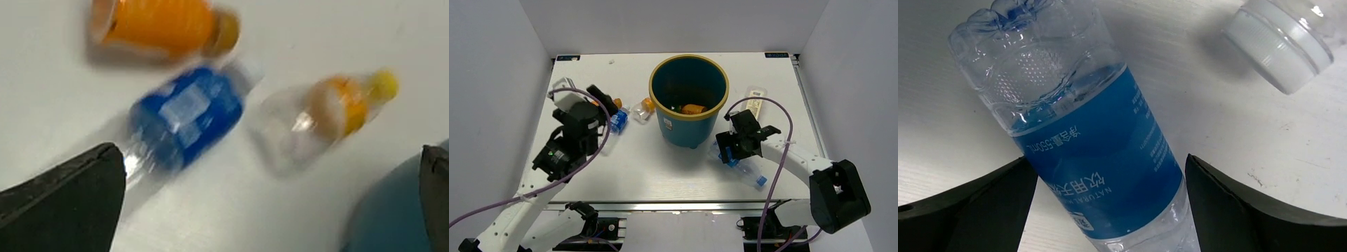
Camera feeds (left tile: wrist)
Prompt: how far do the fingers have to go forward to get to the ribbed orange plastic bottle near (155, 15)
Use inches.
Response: 9

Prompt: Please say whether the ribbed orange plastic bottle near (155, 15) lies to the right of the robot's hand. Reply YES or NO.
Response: NO.

